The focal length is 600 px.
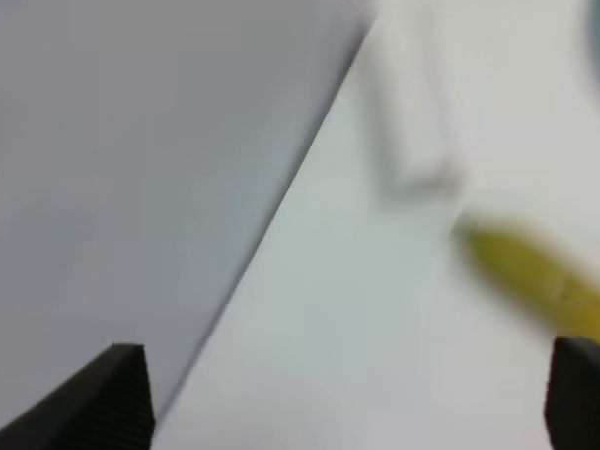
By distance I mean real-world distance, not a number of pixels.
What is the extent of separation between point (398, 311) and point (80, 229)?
0.808 ft

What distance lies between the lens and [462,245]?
0.460 metres

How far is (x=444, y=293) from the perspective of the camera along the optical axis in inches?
18.19

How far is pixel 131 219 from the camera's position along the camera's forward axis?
459 millimetres

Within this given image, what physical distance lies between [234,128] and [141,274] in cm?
14.6

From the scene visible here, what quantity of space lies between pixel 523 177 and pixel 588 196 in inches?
1.83

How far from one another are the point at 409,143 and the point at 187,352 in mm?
278

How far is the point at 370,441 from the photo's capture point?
1.559 ft

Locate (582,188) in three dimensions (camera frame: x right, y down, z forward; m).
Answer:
(0.202, -0.026, 0.428)

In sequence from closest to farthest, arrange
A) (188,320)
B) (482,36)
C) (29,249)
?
(29,249) < (482,36) < (188,320)

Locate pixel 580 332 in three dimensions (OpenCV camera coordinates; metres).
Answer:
(0.192, 0.073, 0.410)

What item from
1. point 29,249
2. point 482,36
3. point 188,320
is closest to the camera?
point 29,249

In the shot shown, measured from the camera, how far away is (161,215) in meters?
0.486

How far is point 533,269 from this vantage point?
41.8 centimetres

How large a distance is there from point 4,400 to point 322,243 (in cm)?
27.1

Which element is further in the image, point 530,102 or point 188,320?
point 188,320

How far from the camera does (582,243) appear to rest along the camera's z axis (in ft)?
1.391

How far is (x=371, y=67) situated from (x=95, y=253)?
0.269m

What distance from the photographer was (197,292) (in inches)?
22.17

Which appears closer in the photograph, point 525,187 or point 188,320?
point 525,187

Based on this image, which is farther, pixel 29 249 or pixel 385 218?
pixel 385 218

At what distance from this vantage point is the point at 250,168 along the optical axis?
0.551 metres

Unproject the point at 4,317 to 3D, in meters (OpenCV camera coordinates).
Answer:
(-0.198, 0.062, 0.408)
